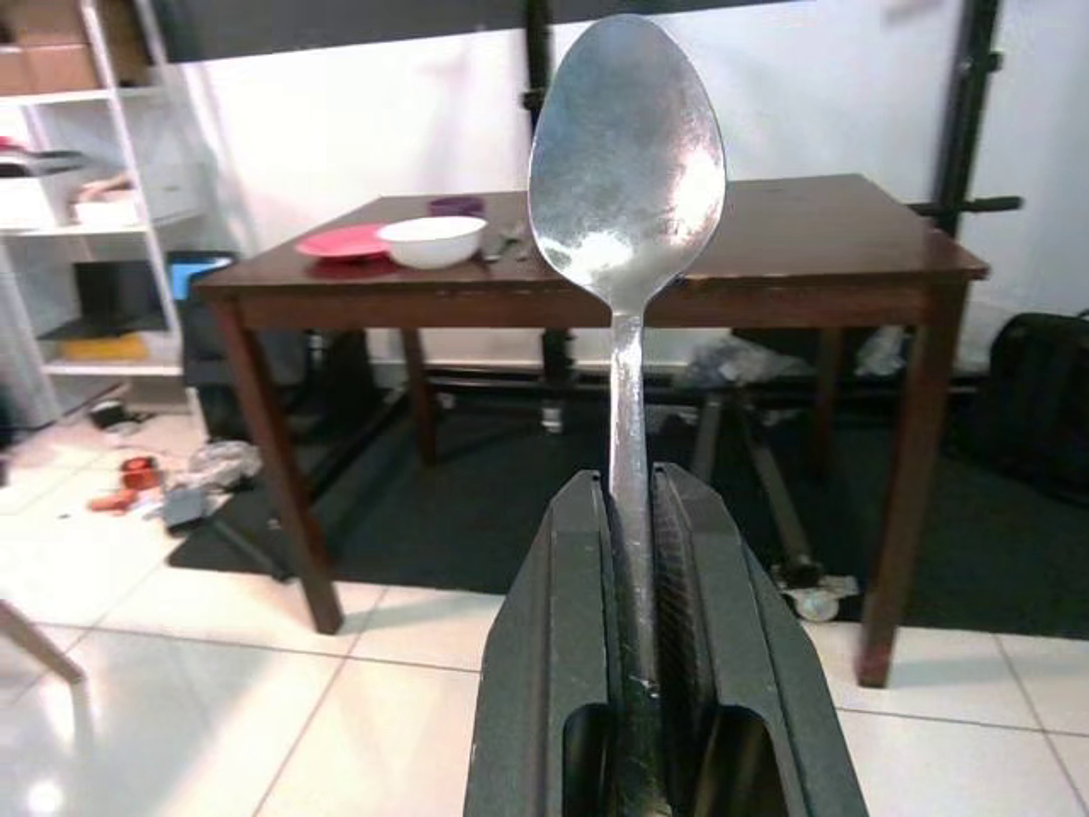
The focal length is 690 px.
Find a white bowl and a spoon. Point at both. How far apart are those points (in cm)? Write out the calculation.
White bowl: at (436, 242), depth ≈ 89.2 cm
Spoon: at (625, 162), depth ≈ 13.6 cm
Difference in the image plane ≈ 22.0 cm
Depth difference = 89.2 − 13.6 = 75.6 cm
Straight-line distance = √(difference in the image plane² + depth difference²) = √(22.0² + 75.6²) = 78.7 cm
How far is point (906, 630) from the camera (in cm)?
108.8
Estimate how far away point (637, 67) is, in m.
0.13
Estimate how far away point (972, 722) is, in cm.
94.0
